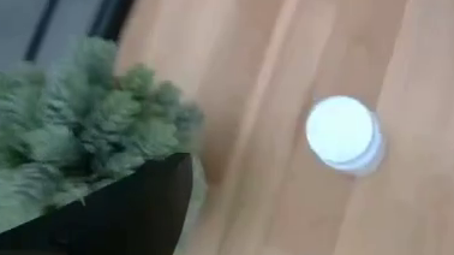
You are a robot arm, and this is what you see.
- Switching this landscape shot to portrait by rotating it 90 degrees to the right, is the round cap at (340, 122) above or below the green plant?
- below
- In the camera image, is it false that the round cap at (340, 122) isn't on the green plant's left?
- no
